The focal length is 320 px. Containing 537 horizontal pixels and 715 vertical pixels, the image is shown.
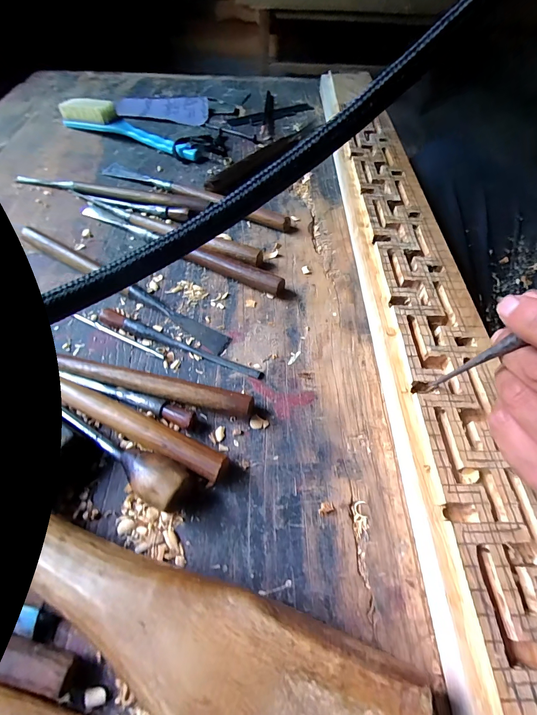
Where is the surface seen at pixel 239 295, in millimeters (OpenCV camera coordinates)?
(-28, -59, 310)

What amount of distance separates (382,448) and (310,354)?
0.094 m

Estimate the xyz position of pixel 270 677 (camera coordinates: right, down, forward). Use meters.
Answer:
(0.001, 0.137, 0.137)

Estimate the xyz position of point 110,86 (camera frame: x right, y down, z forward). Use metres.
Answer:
(-0.276, -0.473, 0.560)

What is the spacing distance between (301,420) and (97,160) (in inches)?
17.56

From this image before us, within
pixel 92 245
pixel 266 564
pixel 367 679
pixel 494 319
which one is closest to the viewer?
pixel 367 679

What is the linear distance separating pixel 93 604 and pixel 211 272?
268 millimetres

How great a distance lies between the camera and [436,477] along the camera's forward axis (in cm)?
19.7

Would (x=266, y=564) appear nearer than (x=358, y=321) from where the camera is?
Yes

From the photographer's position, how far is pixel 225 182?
1.291 ft

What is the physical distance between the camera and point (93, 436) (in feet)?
0.738

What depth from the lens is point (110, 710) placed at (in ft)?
0.532

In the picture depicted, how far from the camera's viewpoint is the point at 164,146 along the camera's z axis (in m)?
0.445

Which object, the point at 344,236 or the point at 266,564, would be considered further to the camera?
the point at 344,236

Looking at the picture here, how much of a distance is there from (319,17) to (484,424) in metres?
1.926

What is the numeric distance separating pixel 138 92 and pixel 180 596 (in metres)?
0.703

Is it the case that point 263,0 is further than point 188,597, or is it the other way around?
point 263,0

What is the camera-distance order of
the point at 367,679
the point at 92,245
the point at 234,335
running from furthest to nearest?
the point at 92,245
the point at 234,335
the point at 367,679

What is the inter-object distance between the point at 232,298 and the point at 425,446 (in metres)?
0.205

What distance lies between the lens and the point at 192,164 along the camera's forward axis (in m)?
0.435

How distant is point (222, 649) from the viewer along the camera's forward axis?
14.2 cm

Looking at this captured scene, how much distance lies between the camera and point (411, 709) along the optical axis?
0.427 ft

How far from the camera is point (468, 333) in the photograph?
0.256 meters
